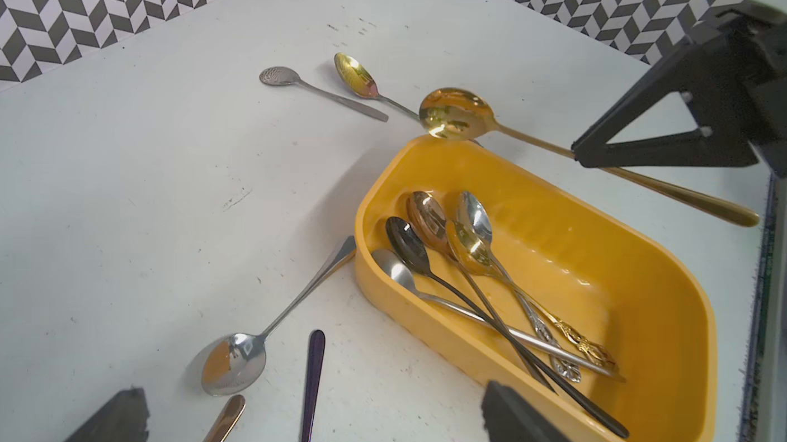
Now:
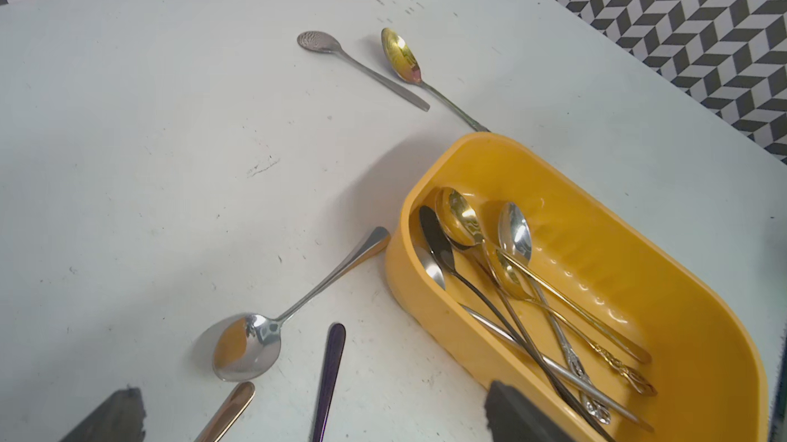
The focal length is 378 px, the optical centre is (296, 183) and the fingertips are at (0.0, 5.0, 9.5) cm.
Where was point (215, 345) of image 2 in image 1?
[203, 366]
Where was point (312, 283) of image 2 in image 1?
[291, 296]
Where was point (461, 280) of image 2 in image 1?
[426, 274]
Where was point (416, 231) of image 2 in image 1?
[381, 234]
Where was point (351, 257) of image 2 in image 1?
[325, 267]
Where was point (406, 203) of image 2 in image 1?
[359, 211]
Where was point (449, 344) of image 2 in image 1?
[421, 333]
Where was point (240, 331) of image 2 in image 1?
[224, 350]
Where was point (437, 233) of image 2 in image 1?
[400, 232]
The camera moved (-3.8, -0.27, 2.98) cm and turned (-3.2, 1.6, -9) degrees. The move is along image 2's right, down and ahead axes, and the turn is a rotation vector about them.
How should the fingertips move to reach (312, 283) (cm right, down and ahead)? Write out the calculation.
In image 1: (291, 296)
Lens distortion: small
Without the rotation = (291, 296) rotated by (3.2, -1.6, 9) degrees = (265, 271)
Shift in x = 265 − 312 = -47 px
Pixels from centre = 265 − 296 = -31 px
Depth = (focal length × move right − pixels from centre × move ahead) / shift = (378 × (-3.8) − (-31) × 2.98) / (-47) = (-1436.4 − (-92.38)) / (-47) = -1344.02 / (-47) = 28.6 cm
Right of the camera ≈ 1.2 cm
Down from the camera ≈ 7.1 cm
Offset = (right, down, depth) − fingertips = (1.2, 7.1, 28.6) − (0.0, 5.0, 9.5) = (1.2, 2.1, 19.1) cm
Is that point where the fingertips would close? no
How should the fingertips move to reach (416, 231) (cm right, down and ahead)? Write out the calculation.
In image 1: (381, 234)
Lens distortion: small
Without the rotation = (381, 234) rotated by (3.2, -1.6, 9) degrees = (362, 224)
Shift in x = 362 − 416 = -54 px
Pixels from centre = 362 − 296 = 66 px
Depth = (focal length × move right − pixels from centre × move ahead) / shift = (378 × (-3.8) − 66 × 2.98) / (-54) = (-1436.4 − 196.68) / (-54) = -1633.08 / (-54) = 30.2 cm
Right of the camera ≈ 9.6 cm
Down from the camera ≈ 3.5 cm
Offset = (right, down, depth) − fingertips = (9.6, 3.5, 30.2) − (0.0, 5.0, 9.5) = (9.6, -1.5, 20.7) cm
Is that point where the fingertips would close? no
